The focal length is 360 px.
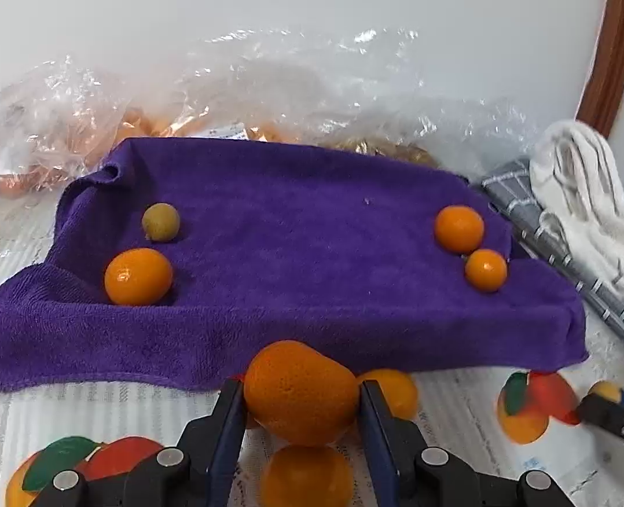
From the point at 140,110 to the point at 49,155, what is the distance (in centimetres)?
10.0

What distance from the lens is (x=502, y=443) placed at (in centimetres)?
15.0

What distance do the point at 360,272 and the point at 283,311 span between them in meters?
0.099

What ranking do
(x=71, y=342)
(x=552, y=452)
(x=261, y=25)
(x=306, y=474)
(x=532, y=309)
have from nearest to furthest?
(x=306, y=474)
(x=71, y=342)
(x=552, y=452)
(x=532, y=309)
(x=261, y=25)

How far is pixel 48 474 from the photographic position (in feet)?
0.304

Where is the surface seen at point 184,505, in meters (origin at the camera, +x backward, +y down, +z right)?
(-0.056, 0.051, -0.026)

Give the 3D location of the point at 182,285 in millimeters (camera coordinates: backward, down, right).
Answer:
(-190, 17, -72)

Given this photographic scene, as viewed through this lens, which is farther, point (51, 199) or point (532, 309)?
point (51, 199)

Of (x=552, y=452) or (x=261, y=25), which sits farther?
(x=261, y=25)

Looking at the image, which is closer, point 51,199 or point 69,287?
point 69,287

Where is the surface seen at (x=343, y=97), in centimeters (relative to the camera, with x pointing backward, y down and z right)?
(-35.9, -17.0, 3.4)

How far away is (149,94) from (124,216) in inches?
6.24

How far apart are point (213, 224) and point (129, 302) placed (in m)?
0.102

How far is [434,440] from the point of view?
148 millimetres

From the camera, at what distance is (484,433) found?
0.505 feet

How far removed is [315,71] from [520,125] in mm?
242

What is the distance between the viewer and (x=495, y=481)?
0.204ft

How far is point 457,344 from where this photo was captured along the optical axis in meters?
0.178

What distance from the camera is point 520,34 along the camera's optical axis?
40.6 cm

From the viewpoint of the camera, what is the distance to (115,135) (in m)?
0.259

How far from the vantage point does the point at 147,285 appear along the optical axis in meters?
0.158

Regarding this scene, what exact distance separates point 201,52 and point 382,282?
302mm

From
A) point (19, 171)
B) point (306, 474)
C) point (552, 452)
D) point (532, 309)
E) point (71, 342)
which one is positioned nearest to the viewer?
point (306, 474)
